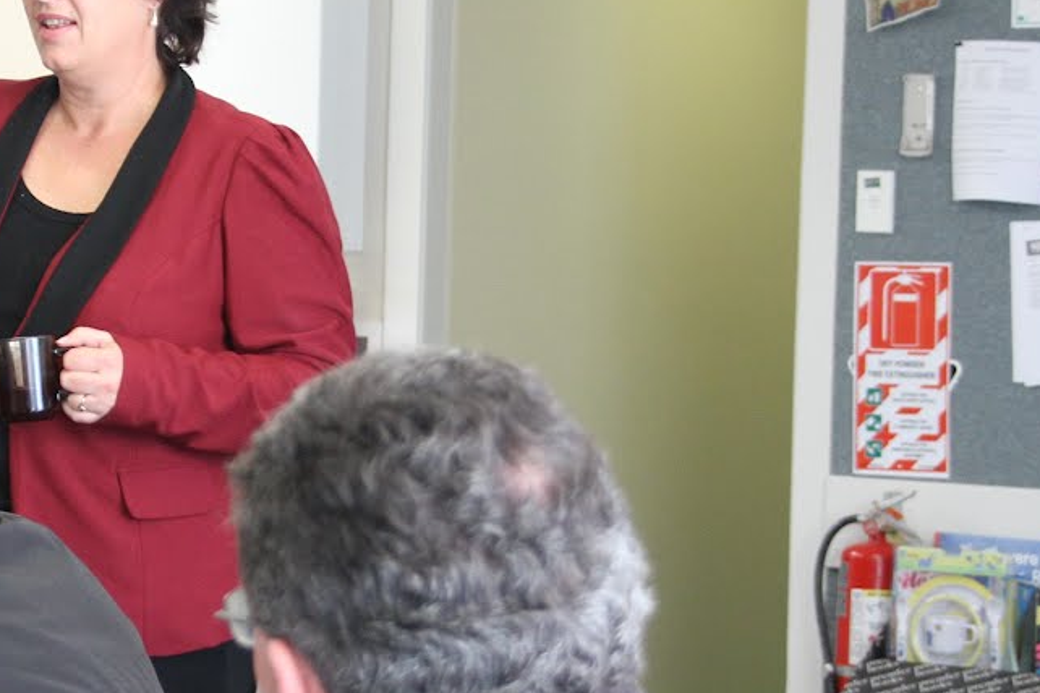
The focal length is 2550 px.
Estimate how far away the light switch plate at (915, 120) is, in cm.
551.2
